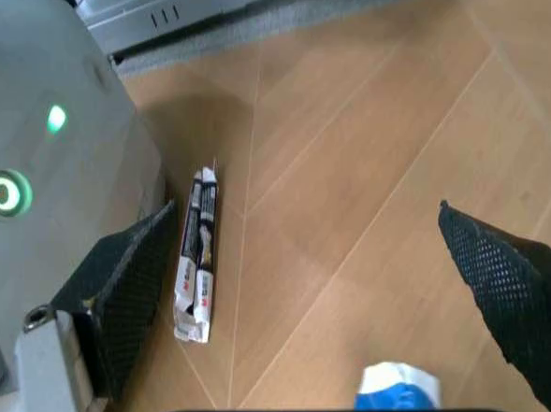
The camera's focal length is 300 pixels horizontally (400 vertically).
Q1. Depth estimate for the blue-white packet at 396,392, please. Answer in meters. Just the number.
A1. 0.226

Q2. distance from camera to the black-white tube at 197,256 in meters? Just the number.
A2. 0.378

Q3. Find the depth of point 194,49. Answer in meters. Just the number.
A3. 0.738

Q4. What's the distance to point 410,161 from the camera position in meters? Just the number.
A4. 0.396

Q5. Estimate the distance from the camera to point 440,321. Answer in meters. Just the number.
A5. 0.290

